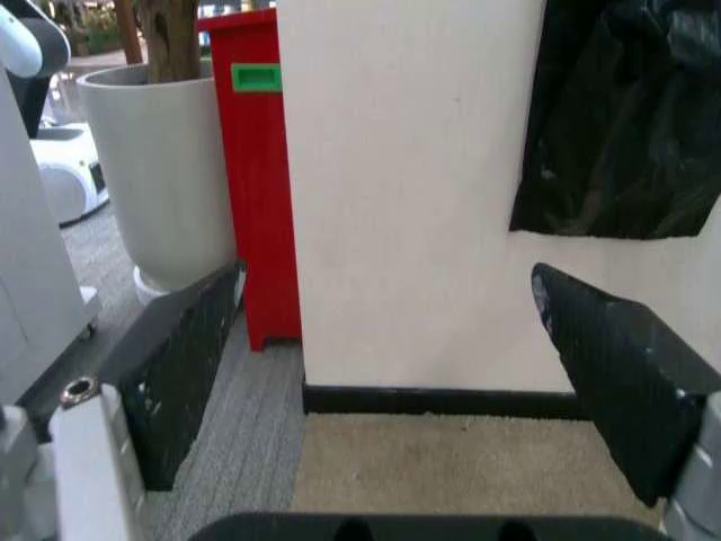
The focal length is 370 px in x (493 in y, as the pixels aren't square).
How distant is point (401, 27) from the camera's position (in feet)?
1.76

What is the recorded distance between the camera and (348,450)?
0.73m

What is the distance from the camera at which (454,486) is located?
2.223 ft

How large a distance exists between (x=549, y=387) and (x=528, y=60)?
492mm

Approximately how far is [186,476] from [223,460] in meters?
0.07

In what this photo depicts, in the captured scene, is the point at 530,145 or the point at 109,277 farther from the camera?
the point at 109,277

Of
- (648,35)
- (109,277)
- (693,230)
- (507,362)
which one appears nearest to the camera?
(648,35)

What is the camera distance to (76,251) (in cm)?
135.4

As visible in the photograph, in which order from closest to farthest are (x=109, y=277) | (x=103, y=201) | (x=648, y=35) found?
1. (x=648, y=35)
2. (x=109, y=277)
3. (x=103, y=201)

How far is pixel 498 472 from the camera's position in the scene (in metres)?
0.69

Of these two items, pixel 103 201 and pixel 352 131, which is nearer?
pixel 352 131

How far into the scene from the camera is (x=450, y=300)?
0.70m

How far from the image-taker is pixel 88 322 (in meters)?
0.99

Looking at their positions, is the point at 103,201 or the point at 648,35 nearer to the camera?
the point at 648,35

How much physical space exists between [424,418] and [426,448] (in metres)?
0.06

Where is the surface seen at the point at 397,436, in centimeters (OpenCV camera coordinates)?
(8.0, 25.6, 75.4)

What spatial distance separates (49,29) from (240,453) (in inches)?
60.60

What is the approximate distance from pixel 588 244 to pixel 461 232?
0.23 metres

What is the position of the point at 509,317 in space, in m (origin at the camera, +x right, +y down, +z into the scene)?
(0.293, 0.065, 0.702)

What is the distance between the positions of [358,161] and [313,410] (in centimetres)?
42.3

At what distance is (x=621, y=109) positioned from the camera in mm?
520

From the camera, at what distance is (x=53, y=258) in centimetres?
85.4

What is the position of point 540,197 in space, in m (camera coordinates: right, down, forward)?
(0.296, -0.091, 0.589)
